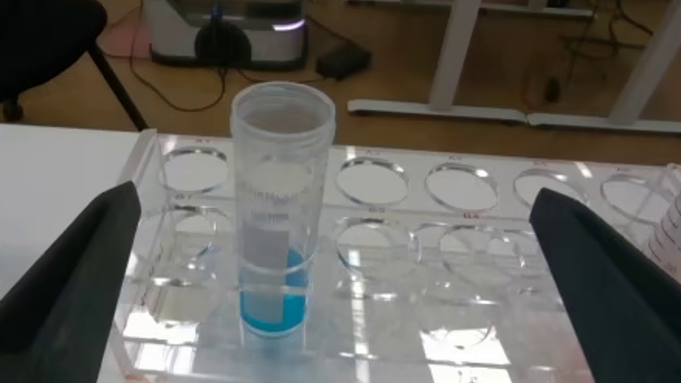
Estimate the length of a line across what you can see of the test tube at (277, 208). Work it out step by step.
True size ≈ 2.7 cm
Endpoints: (236, 208), (320, 208)
Apparent size = 320 - 236 = 84 px
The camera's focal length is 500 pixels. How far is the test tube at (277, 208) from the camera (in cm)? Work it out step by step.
Depth = focal length · true size / apparent size = 500 · 2.7 / 84 = 16.1 cm
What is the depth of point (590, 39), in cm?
214.8
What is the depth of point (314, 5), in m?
2.318
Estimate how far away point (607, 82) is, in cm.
188.0
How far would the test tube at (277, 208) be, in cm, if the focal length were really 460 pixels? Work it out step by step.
Depth = focal length · true size / apparent size = 460 · 2.7 / 84 = 14.8 cm
